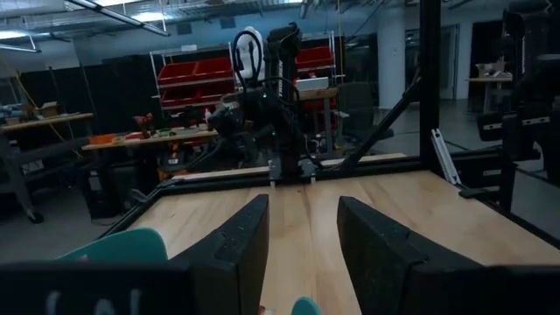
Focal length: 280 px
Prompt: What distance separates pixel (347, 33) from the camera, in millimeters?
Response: 5121 millimeters.

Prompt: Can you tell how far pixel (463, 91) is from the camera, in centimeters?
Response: 508.4 centimeters.

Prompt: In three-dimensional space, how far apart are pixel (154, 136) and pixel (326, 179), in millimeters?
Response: 2848 millimeters.

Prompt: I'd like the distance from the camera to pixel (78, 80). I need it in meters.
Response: 4.580 meters.

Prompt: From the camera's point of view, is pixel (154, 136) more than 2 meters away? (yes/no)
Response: Yes.

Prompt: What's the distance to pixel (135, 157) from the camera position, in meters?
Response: 3.356 meters.

